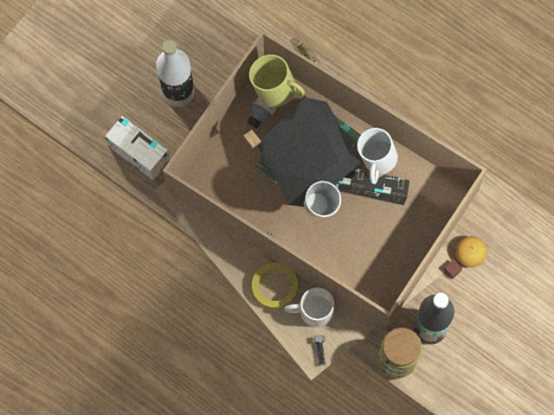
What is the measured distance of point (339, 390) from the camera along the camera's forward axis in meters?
4.795

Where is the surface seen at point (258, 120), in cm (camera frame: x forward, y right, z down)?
(399.0, -4.3, -20.2)

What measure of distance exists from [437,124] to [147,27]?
1.203m

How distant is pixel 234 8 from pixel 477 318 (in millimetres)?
942

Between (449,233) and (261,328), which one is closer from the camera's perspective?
(449,233)

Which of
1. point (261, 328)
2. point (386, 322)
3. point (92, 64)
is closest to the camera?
point (386, 322)

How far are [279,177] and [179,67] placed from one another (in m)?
0.334

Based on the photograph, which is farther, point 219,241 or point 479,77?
point 479,77

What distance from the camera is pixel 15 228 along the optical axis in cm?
492.9

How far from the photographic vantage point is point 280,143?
12.734ft

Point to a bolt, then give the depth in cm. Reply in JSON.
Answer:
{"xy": [319, 348], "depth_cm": 386.9}

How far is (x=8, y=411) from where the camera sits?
15.716 ft

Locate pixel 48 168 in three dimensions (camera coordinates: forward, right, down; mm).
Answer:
(4976, -661, -114)

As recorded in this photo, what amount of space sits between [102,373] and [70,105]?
3.419ft

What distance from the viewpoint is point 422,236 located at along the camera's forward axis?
3951 millimetres

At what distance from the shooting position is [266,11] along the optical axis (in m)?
5.097

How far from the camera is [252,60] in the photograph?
12.991 ft

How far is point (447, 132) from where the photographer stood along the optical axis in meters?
4.991
